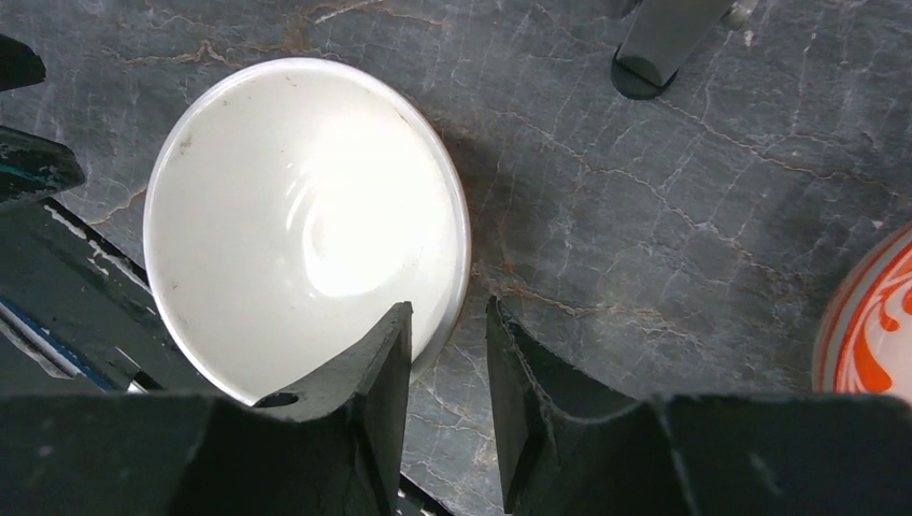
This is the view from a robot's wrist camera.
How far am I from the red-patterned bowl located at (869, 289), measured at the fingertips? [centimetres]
11.0cm.

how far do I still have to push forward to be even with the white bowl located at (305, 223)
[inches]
2.0in.

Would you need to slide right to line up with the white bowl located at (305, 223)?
No.

